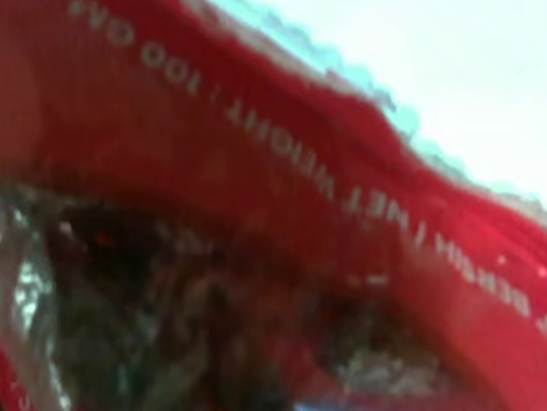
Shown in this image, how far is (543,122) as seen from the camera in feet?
1.06

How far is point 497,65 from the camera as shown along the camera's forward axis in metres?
0.29

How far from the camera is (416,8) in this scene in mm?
272

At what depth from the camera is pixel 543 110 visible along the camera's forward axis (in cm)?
31.6

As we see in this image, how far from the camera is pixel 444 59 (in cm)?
29.1

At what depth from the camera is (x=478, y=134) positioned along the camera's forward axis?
1.068 ft

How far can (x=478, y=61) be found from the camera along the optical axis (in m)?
0.29
